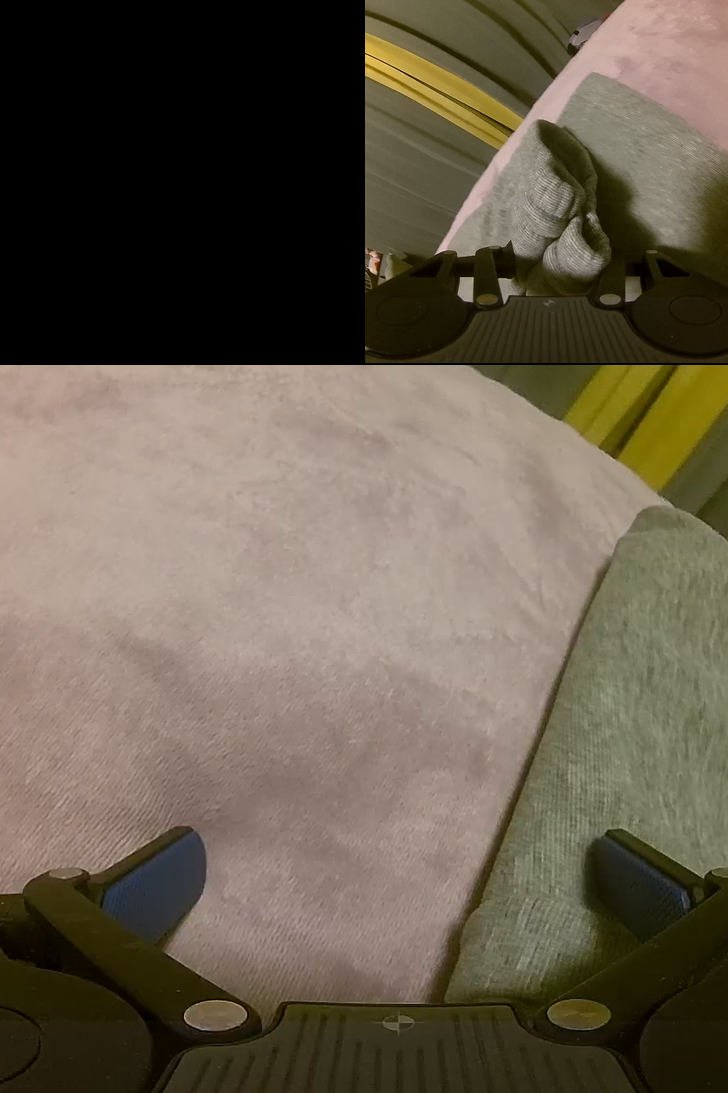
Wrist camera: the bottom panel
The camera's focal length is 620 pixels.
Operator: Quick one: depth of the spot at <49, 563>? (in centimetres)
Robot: 15.9 centimetres.
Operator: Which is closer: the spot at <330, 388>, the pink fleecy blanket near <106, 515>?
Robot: The pink fleecy blanket near <106, 515>.
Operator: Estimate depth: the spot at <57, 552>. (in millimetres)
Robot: 162 millimetres.
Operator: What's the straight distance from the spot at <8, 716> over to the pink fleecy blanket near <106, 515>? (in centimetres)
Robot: 8.1 centimetres.
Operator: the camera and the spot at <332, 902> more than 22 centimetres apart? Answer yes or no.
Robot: No.
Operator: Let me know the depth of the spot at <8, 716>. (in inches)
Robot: 5.2 inches.
